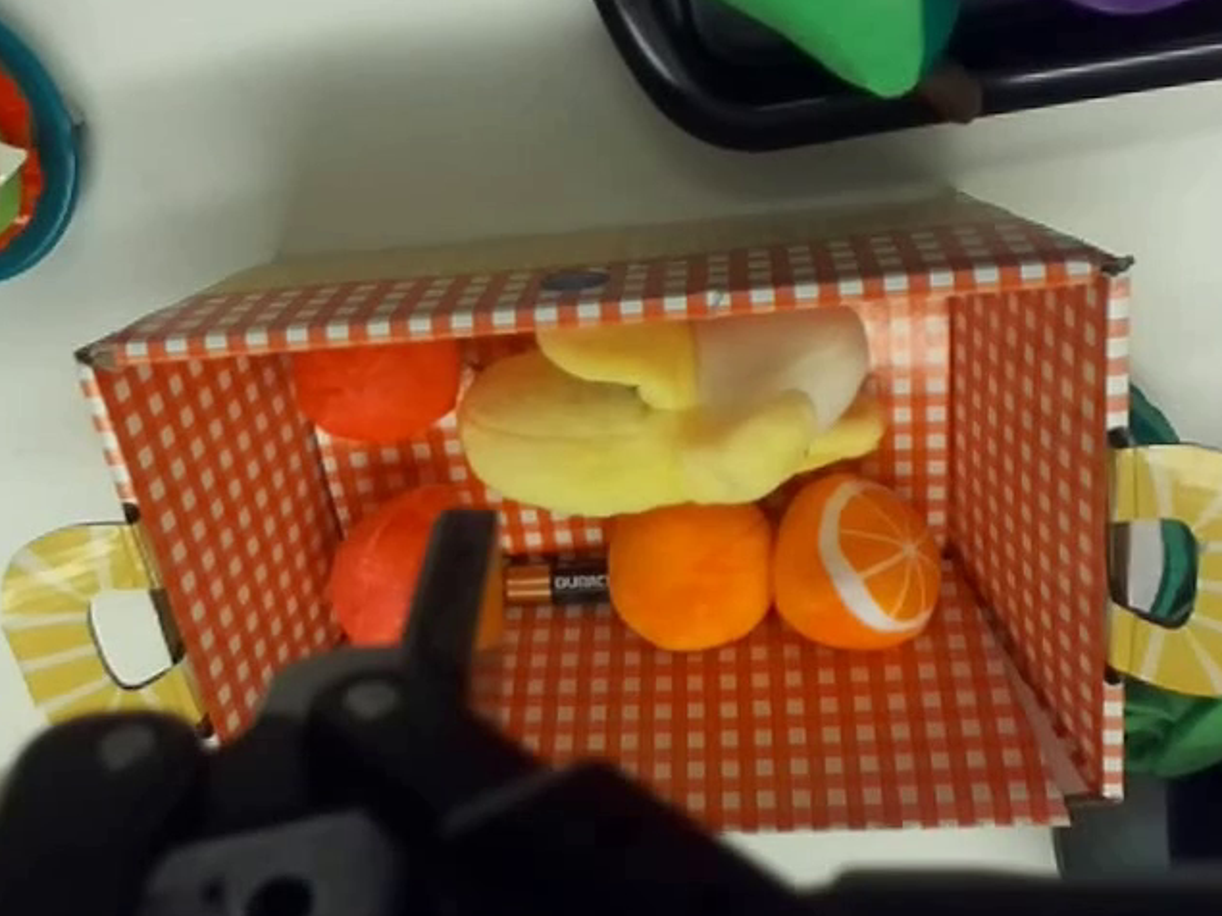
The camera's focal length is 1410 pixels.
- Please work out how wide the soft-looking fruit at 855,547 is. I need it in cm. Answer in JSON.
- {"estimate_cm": 5.2}
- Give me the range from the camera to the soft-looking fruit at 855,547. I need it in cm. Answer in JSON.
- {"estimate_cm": 44.0}
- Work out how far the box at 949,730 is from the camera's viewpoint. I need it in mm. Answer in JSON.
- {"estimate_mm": 438}
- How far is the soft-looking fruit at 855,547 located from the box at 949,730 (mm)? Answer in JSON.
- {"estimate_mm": 63}
